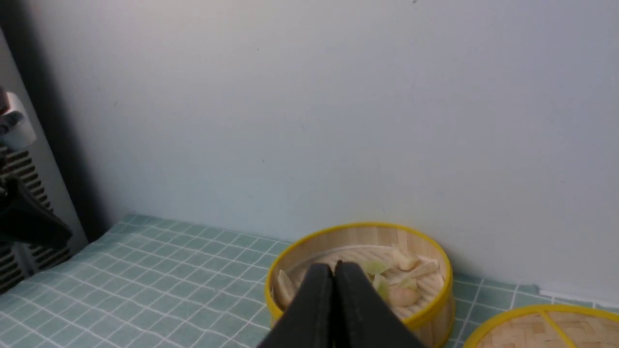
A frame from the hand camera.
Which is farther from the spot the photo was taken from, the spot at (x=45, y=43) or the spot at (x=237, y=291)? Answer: The spot at (x=45, y=43).
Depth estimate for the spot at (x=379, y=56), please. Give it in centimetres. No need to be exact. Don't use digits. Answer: Sixty-one centimetres.
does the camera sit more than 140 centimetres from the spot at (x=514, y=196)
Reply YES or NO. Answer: NO.
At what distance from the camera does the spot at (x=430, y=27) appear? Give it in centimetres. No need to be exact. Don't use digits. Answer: Fifty-six centimetres.
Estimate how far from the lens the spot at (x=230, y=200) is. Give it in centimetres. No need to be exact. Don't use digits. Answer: Ninety centimetres.
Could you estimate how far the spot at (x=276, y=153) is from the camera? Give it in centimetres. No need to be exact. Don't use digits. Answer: Seventy-eight centimetres.
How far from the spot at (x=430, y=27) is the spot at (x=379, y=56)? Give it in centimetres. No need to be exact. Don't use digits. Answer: Eight centimetres.
